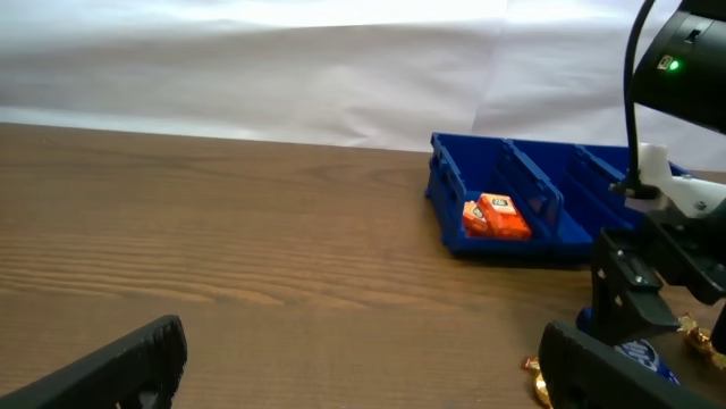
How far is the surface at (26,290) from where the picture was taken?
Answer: That's 30.9 centimetres.
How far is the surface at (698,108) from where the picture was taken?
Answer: That's 18.8 centimetres.
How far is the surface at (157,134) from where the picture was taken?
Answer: That's 59.6 centimetres.
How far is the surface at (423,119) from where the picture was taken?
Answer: That's 57.3 centimetres.
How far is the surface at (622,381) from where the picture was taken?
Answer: That's 6.5 centimetres.
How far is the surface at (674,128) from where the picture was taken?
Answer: That's 58.5 centimetres.
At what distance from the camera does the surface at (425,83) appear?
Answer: Estimated at 54.3 centimetres.
